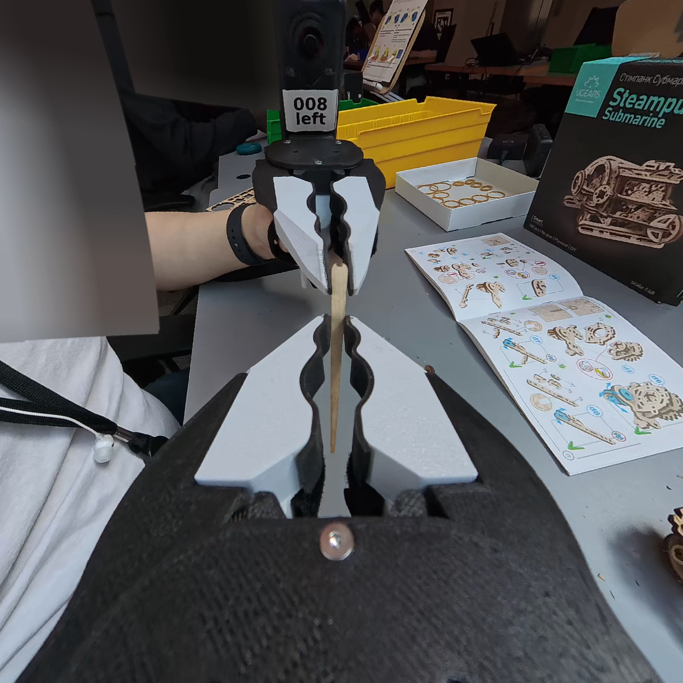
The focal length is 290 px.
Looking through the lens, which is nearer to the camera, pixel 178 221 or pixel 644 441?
pixel 644 441

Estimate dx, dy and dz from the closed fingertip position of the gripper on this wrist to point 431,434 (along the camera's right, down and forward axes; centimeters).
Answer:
(2.5, 3.7, -7.9)

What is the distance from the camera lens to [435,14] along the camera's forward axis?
11.926 feet

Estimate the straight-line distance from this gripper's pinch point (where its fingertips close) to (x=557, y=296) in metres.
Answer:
0.28

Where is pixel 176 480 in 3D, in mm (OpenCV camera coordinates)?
(-37, 31, 64)

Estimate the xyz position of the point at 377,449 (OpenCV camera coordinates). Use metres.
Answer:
(0.009, 0.026, 0.070)

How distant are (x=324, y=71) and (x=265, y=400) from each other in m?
0.22

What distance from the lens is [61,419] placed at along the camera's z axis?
0.21 m

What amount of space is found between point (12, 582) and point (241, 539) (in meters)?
0.24

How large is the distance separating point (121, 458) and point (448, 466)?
287mm

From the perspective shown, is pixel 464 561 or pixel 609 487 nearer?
pixel 464 561

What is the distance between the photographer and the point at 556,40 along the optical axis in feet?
12.34

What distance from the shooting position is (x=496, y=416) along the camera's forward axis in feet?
0.72

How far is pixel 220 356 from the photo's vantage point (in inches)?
11.22

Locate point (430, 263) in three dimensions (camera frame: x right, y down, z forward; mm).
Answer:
(112, -98, 359)

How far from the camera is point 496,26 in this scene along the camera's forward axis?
4020mm

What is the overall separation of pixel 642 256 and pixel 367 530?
0.40 metres

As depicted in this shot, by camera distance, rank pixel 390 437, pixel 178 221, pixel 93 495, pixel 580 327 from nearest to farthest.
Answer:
pixel 390 437
pixel 93 495
pixel 580 327
pixel 178 221

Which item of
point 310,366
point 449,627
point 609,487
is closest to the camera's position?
point 449,627

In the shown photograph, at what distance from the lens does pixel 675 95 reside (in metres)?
0.23

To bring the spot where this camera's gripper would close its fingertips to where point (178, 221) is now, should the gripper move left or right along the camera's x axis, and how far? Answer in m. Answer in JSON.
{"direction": "left", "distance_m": 0.195}

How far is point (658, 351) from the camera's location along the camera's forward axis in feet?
0.80

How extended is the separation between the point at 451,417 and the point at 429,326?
0.734ft

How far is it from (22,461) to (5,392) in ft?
0.16

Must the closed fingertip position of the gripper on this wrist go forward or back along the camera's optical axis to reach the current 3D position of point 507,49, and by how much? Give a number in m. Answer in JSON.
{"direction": "forward", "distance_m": 1.654}

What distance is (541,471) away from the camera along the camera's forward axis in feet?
0.62

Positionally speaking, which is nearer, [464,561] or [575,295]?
[464,561]
